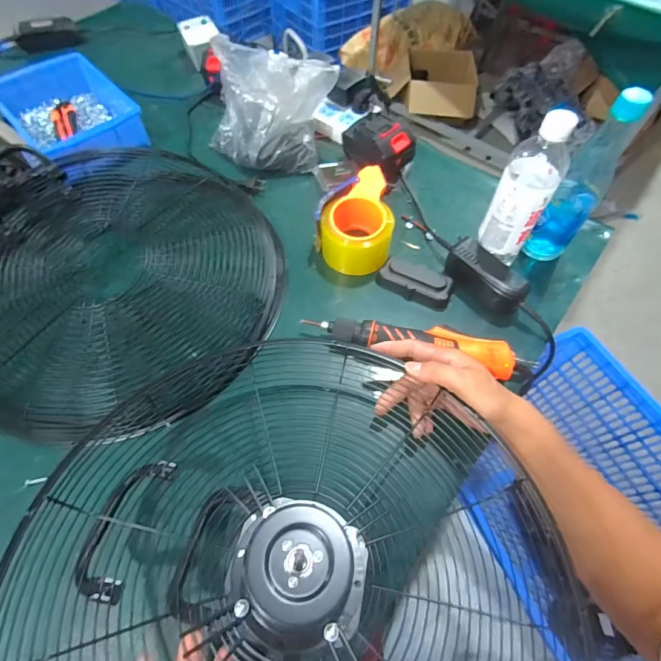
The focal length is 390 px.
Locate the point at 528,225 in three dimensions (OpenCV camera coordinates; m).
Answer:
(0.247, -0.131, 0.487)

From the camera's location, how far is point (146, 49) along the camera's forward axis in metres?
0.864

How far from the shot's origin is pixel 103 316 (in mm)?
465

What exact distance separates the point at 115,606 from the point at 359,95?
2.623 ft

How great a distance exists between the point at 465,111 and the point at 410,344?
1.740m

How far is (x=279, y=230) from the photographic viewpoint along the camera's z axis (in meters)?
0.621

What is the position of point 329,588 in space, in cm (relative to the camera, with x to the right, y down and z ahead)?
(-0.1, 20.3, 30.5)

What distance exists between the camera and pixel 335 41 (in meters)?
1.965

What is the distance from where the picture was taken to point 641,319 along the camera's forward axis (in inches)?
49.65

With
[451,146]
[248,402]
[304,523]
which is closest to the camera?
[304,523]

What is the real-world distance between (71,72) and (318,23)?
1.649 m

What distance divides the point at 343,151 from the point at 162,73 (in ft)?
1.547

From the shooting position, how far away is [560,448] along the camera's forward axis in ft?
1.321

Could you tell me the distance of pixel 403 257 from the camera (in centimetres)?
59.7

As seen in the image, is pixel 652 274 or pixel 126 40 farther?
pixel 652 274

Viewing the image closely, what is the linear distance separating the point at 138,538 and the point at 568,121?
0.607 metres

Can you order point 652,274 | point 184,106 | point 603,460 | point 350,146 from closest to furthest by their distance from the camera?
point 350,146 → point 184,106 → point 603,460 → point 652,274

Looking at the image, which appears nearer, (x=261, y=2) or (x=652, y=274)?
(x=652, y=274)

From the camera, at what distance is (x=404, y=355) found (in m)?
0.450

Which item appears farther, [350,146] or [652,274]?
[652,274]

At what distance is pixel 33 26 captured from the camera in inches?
31.63

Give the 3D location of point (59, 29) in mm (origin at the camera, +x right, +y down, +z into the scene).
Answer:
(-576, -639, 827)

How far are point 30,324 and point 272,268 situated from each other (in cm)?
30.8
